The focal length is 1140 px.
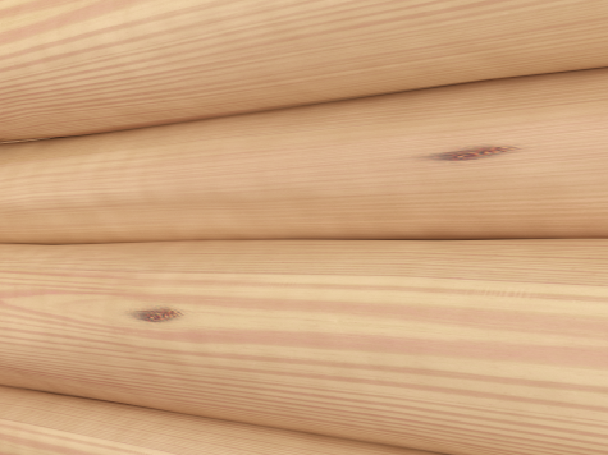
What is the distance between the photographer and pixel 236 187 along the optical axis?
2739 mm

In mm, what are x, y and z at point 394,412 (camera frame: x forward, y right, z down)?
(2301, 181, 372)

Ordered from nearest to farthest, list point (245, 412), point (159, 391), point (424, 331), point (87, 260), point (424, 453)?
point (424, 331) → point (424, 453) → point (245, 412) → point (159, 391) → point (87, 260)

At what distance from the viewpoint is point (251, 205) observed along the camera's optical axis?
2737mm

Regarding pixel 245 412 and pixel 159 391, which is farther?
pixel 159 391

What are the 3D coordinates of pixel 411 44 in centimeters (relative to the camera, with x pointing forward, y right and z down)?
(229, 21, -37)

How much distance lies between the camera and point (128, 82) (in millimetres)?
2890

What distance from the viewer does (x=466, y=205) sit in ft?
7.60

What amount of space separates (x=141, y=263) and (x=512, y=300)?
1.14 meters

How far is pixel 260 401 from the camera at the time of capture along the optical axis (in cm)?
259

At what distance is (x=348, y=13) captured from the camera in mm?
2330

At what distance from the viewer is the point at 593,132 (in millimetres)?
2085

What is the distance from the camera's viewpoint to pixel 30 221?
3.42 metres

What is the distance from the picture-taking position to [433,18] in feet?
7.26

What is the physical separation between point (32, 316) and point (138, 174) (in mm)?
529

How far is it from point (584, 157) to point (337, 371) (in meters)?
0.67

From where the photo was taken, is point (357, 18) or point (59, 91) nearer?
point (357, 18)

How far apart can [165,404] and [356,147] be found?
894mm

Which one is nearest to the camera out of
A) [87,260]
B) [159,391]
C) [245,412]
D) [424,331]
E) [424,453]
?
[424,331]

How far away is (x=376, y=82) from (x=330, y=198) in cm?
28

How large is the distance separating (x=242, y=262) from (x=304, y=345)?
330 mm

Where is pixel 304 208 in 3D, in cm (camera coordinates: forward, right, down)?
(263, 0, -4)

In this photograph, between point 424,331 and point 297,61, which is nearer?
point 424,331
